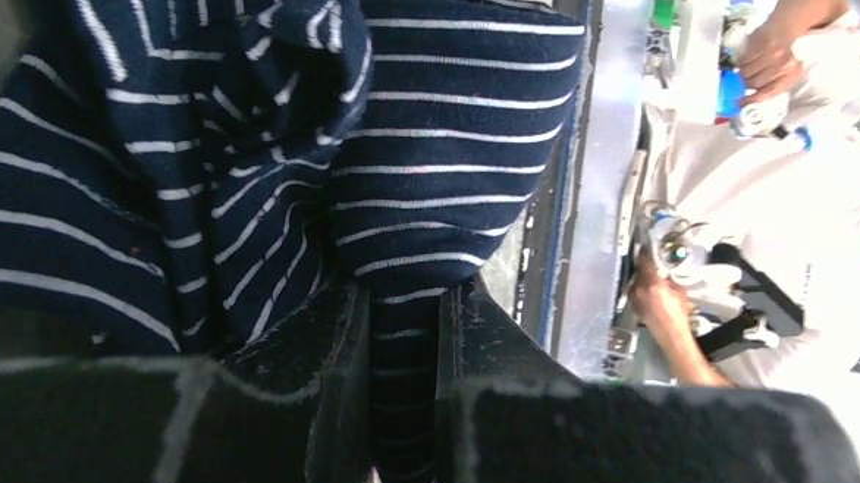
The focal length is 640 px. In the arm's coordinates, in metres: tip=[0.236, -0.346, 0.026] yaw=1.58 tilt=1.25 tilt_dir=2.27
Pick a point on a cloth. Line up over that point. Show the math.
Cloth: pixel (275, 125)
Going straight down, the gripper lands at: (352, 243)
Error right in the image ≈ -0.060 m
Error up in the image ≈ 0.040 m
Image right, in the arm's axes = (cos(yaw), sin(yaw)) = (cos(1.58), sin(1.58)) = (-0.009, 1.000)
Image up, in the arm's axes = (-sin(yaw), cos(yaw)) = (-1.000, -0.009)
Move = error right * image right + error up * image up = -0.060 * (-0.009, 1.000) + 0.040 * (-1.000, -0.009) = (-0.039, -0.060) m
Goal = tip + move = (0.236, -0.346) + (-0.039, -0.060) = (0.197, -0.406) m
Length of the move = sqrt((-0.039)^2 + (-0.060)^2) = 0.072 m
Lined up before moving (within 0.02 m)? 0.072 >= 0.02, so no
